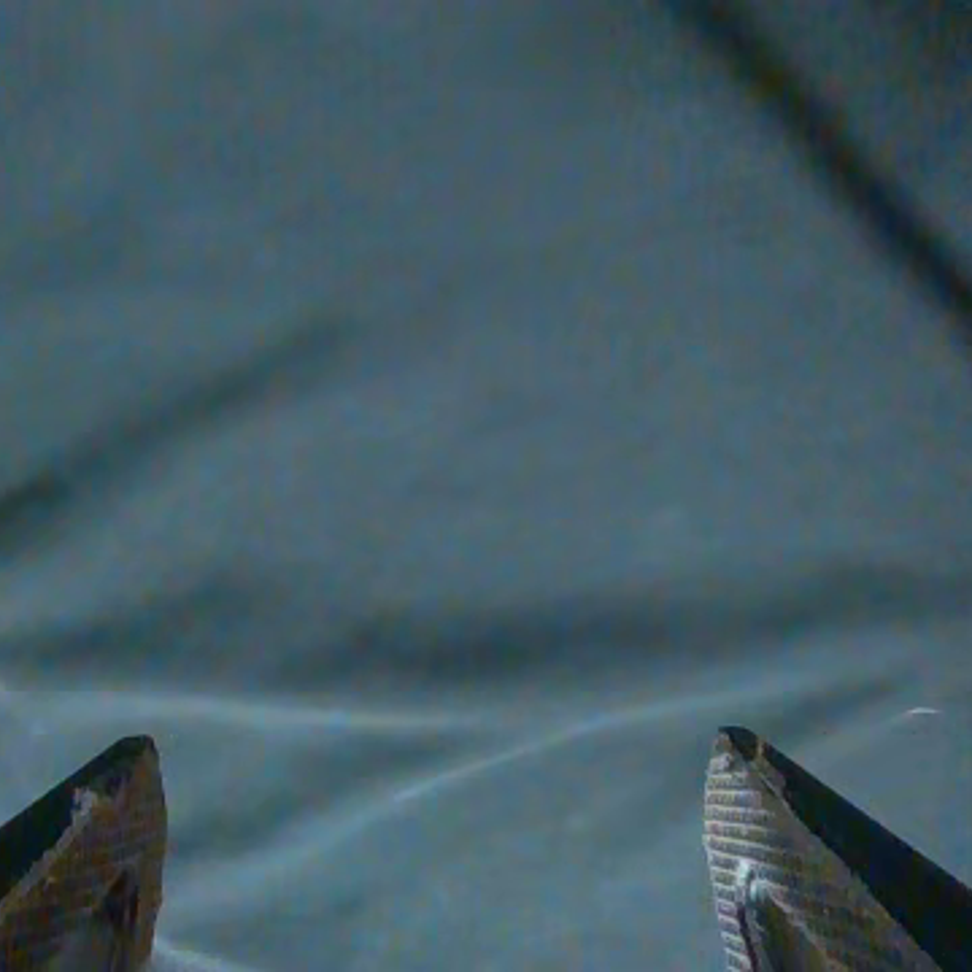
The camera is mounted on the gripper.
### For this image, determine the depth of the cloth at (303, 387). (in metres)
0.203 meters.

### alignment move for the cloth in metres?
Left by 0.030 meters, then up by 0.007 meters.

